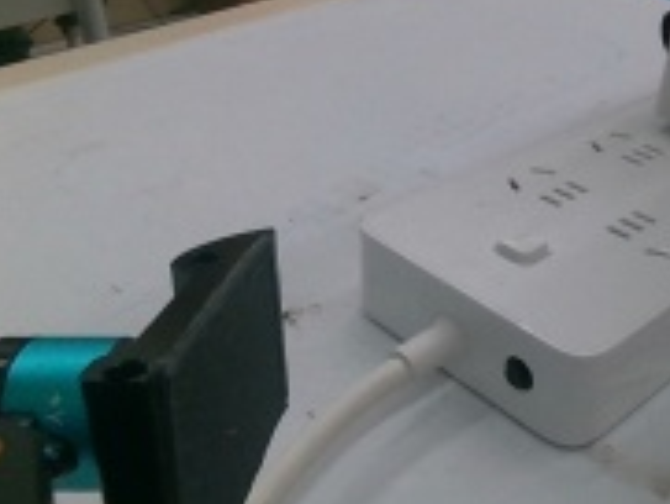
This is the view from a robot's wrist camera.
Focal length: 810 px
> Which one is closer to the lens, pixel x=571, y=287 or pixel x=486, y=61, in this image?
Pixel x=571, y=287
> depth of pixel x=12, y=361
8.7 cm
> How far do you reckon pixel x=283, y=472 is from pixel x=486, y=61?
30.5 cm
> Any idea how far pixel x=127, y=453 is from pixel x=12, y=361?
1.8 cm
